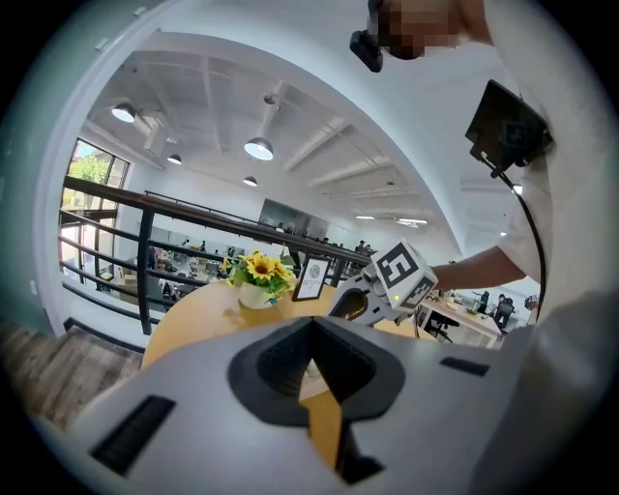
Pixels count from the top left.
Query: From where this photo was taken, how far away is the spot at pixel column 193, row 263? [m]
Result: roughly 3.9 metres
Query: Guess how far the spot at pixel column 256, row 213 is from the lens. [m]
Result: roughly 5.7 metres
Query: Estimate, in the real 3D scene, the distance from the spot at pixel column 398, row 215 to the spot at pixel column 426, row 333. [m]
Result: roughly 5.6 metres
Query: Say the depth of the spot at pixel column 352, row 196. [m]
Result: roughly 5.3 metres
Query: So which is further, the spot at pixel column 426, row 333 or the spot at pixel column 398, row 215?
Result: the spot at pixel column 398, row 215
Query: Is the gap between the camera and the spot at pixel column 330, row 337 smaller than 0.047 metres? (Y/N)
Result: N
